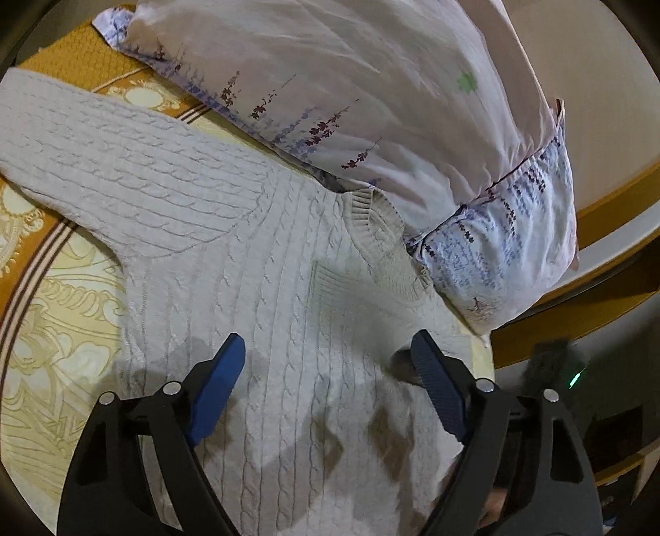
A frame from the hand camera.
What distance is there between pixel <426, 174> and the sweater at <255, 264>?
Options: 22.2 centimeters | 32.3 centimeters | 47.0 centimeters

22.2 centimeters

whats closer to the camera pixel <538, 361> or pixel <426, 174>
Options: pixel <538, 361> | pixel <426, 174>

pixel <538, 361>

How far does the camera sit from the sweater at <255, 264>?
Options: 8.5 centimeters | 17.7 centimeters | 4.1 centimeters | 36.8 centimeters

17.7 centimeters

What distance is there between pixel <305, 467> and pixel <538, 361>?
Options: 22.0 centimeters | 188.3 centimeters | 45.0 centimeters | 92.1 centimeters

22.0 centimeters

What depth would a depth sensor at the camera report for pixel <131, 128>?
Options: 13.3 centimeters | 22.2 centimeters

13.3 centimeters

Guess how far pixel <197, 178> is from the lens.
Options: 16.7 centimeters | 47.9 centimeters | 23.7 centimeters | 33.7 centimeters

16.7 centimeters

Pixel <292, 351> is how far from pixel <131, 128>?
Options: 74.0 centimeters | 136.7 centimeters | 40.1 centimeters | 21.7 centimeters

21.7 centimeters

